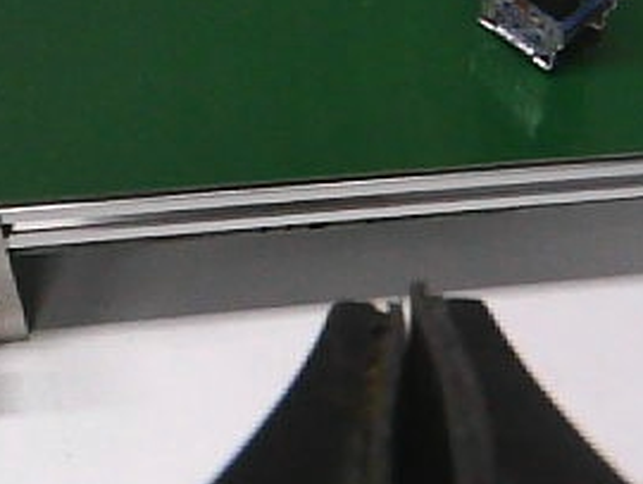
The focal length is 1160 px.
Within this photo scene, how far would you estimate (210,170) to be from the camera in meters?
0.346

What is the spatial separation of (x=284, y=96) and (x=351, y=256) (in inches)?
2.99

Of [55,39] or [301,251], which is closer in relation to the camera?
[55,39]

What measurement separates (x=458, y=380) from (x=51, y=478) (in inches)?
11.39

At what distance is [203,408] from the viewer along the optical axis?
38.2 cm

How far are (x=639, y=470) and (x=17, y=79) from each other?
0.229 metres

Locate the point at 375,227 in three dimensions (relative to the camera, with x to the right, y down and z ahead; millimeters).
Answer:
(19, -5, 421)

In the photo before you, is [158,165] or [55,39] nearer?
[158,165]

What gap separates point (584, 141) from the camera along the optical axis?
354 millimetres

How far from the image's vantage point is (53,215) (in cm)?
34.2

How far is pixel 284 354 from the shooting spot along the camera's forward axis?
0.394m

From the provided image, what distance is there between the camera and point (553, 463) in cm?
8.7

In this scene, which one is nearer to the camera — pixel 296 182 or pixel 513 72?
pixel 296 182

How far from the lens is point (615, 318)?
1.321 ft

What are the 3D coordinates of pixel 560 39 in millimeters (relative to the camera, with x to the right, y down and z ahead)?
(74, -62, 353)

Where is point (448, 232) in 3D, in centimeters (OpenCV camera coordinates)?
(4.6, -0.3, 42.1)

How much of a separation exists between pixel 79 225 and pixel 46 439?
73 mm

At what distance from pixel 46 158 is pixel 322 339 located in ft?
0.827

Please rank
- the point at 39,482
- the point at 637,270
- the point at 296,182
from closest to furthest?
the point at 296,182 < the point at 39,482 < the point at 637,270

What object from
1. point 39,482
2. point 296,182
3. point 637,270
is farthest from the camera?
point 637,270

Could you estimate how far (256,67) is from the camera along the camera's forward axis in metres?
0.368

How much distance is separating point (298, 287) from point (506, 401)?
0.310m

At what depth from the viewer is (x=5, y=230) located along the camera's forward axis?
344 mm
